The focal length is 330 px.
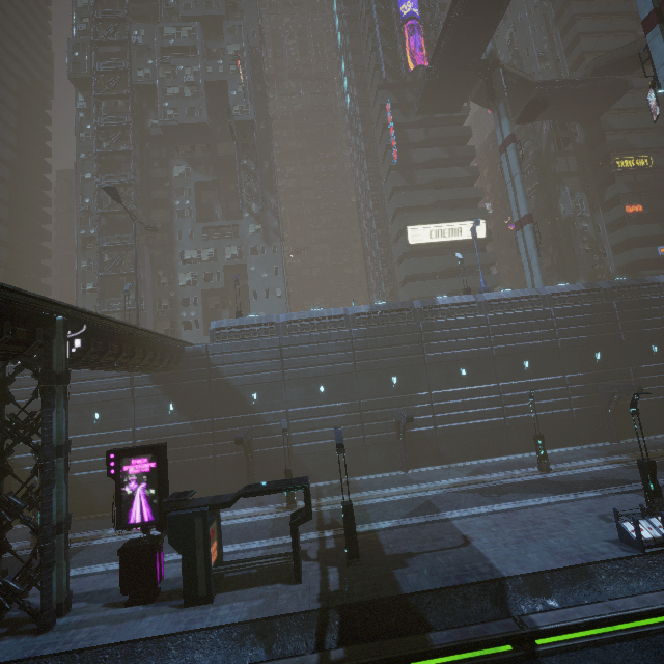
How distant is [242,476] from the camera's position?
26.2m

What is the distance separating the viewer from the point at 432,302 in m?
29.7

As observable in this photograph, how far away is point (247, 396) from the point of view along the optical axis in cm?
2709

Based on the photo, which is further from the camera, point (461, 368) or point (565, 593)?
point (461, 368)

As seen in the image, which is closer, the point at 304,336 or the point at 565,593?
the point at 565,593

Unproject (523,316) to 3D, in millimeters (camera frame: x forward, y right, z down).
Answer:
(29266, 16873, -1326)

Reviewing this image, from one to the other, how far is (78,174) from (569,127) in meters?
66.1

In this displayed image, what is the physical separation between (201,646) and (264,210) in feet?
141

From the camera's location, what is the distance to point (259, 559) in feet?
46.0

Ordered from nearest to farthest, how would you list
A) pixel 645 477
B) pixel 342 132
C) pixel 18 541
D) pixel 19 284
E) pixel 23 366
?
pixel 23 366, pixel 645 477, pixel 18 541, pixel 19 284, pixel 342 132

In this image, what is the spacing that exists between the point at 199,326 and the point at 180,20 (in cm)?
4510

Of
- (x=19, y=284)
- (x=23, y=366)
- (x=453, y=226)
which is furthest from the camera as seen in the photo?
(x=19, y=284)

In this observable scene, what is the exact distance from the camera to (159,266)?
139ft

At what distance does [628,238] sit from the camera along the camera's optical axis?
42.1 metres

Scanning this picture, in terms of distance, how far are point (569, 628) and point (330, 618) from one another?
7.60 m

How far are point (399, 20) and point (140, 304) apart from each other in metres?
49.3

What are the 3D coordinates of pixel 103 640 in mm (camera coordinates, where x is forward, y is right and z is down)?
(11469, -7903, 10662)

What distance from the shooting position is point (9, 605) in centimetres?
1229

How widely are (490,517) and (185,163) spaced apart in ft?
167

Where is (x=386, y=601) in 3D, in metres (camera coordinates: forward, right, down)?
(11.98, 1.96, 9.71)

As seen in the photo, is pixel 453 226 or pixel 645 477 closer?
pixel 645 477

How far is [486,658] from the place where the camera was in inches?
396

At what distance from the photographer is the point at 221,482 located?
26.0m
